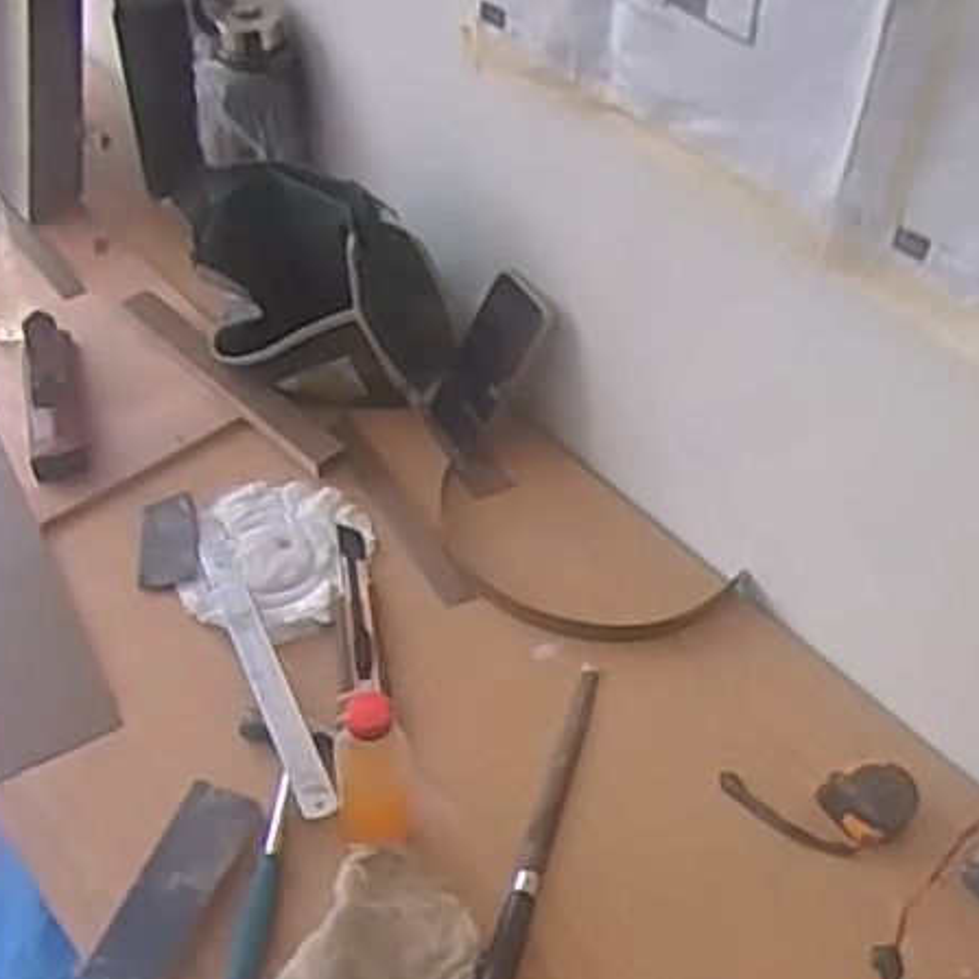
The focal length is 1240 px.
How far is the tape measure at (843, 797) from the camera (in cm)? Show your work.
Opposite edges: (724, 794), (916, 782)
Real size ≈ 14.3 cm
Size in pixels = √((916 − 724)² + (794 − 782)²) = 192 px
Distance from the camera = focal length × real size ÷ size in pixels = 1240 × 14.3 ÷ 192 = 92.4 cm
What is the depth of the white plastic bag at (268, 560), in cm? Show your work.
Opposite edges: (177, 594), (371, 523)
Real size ≈ 18.5 cm
Size in pixels = √((371 − 177)² + (594 − 523)²) = 207 px
Distance from the camera = focal length × real size ÷ size in pixels = 1240 × 18.5 ÷ 207 = 110.8 cm
